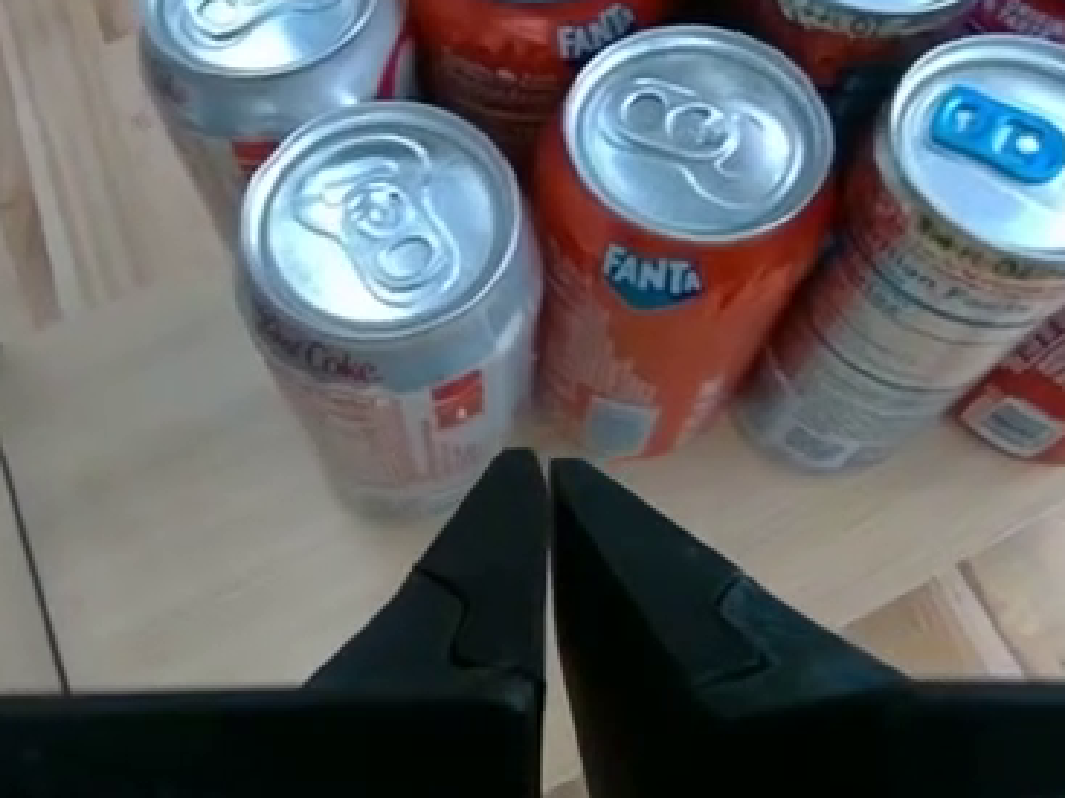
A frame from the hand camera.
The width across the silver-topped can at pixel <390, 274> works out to 5.7 centimeters.
